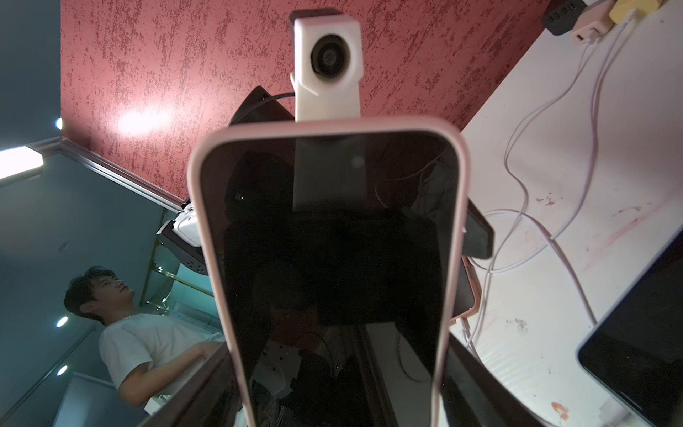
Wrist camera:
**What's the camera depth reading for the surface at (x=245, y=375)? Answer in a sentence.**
I'd say 8.2cm.

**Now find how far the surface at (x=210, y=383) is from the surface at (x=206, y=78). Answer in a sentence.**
It's about 70.3cm.

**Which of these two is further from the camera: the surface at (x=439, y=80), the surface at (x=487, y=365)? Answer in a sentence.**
The surface at (x=439, y=80) is further away.

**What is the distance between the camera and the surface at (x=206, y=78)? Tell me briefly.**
About 60.5cm from the camera.

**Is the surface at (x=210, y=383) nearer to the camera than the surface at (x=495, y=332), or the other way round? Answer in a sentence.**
It looks like the surface at (x=210, y=383) is nearer.

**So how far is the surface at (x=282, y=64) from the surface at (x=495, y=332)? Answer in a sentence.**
I get 63.8cm.

